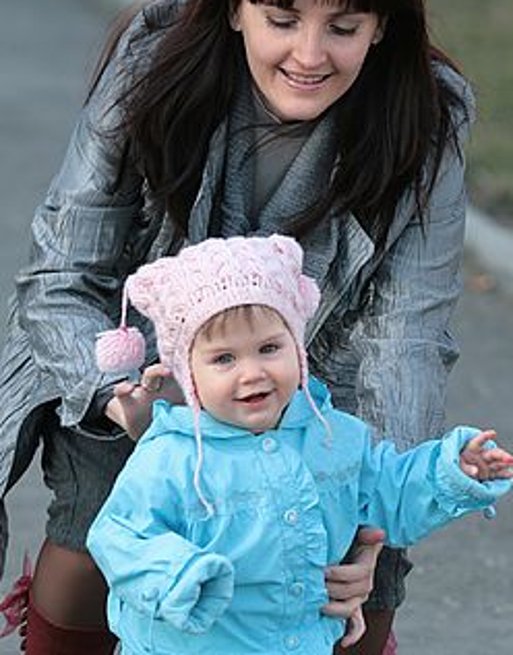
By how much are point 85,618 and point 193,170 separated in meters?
0.75

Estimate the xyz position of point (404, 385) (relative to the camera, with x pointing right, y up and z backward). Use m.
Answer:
(0.23, -0.09, -7.49)

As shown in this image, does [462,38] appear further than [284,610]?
Yes

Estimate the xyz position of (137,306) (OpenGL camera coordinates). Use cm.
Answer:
(-17, 3, -703)

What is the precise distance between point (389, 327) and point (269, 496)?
0.83m

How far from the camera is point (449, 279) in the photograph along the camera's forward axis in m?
7.70

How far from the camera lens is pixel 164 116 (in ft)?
24.4

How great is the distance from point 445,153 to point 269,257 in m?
0.85

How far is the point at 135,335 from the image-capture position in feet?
23.9

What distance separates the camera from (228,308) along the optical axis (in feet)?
22.1

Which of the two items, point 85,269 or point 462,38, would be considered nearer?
point 85,269

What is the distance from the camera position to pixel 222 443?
22.5ft

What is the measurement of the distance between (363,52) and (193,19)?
12.3 inches

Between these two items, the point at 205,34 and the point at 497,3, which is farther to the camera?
the point at 497,3

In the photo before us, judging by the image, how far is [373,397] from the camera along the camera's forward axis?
7.50 metres

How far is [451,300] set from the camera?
7718 mm

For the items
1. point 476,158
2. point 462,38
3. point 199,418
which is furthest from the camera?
point 462,38

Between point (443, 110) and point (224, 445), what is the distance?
3.18 feet

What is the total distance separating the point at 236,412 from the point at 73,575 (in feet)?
2.88

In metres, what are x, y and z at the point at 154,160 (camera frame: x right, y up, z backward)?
(-0.16, 0.26, -7.50)

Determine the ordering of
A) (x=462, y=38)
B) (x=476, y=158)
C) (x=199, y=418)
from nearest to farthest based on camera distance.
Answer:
1. (x=199, y=418)
2. (x=476, y=158)
3. (x=462, y=38)

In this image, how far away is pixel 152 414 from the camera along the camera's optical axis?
286 inches

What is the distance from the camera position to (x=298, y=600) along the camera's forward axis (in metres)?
6.88
